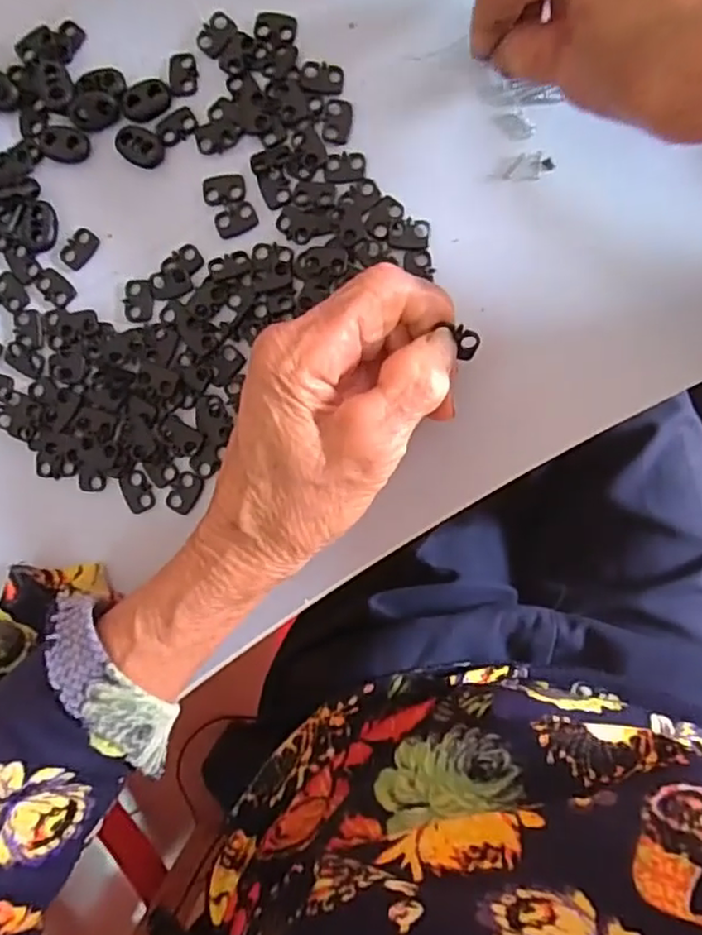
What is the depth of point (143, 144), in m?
0.284
